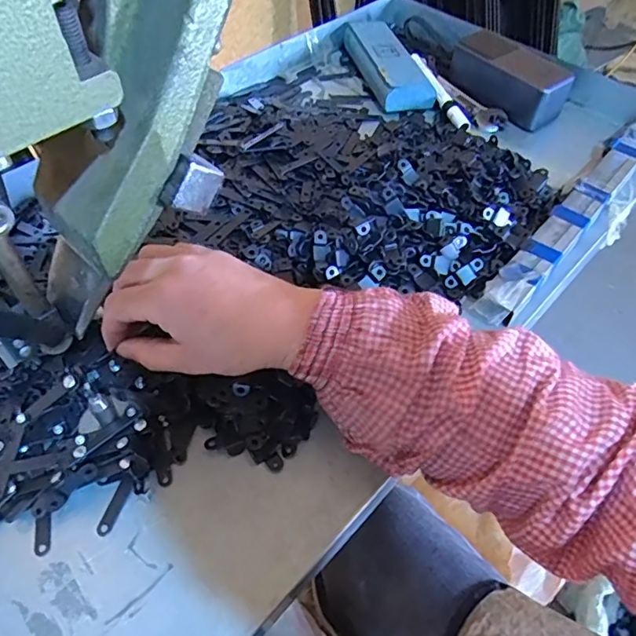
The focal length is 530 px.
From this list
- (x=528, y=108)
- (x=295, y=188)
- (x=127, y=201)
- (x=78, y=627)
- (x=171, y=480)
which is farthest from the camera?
(x=528, y=108)

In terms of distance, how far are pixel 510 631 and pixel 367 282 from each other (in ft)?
1.047

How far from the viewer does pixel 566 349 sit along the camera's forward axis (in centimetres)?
160.9

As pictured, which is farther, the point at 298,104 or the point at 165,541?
the point at 298,104

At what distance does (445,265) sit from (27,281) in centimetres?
30.4

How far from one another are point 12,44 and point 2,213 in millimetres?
64

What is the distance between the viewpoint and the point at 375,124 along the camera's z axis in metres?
0.566

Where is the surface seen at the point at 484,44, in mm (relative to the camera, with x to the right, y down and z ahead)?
(196, -323, 626)

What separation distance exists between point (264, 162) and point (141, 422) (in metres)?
0.263

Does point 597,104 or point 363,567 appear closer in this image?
point 363,567

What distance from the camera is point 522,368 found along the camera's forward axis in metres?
0.319

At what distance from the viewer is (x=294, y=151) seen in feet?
1.627

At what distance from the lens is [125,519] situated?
1.050 ft

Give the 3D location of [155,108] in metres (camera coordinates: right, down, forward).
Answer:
(-0.058, -0.075, 0.191)

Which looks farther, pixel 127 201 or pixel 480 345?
pixel 480 345

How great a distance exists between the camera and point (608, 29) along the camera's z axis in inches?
90.00

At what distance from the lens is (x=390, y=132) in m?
0.548

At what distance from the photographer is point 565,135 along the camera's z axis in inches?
22.55

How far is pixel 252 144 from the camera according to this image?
0.497 metres

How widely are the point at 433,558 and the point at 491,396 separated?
24.9cm

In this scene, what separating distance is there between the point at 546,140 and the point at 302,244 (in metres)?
0.327

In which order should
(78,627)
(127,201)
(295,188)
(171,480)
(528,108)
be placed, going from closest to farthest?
(127,201), (78,627), (171,480), (295,188), (528,108)

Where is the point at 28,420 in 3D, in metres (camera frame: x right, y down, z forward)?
(-0.184, 0.065, 0.338)
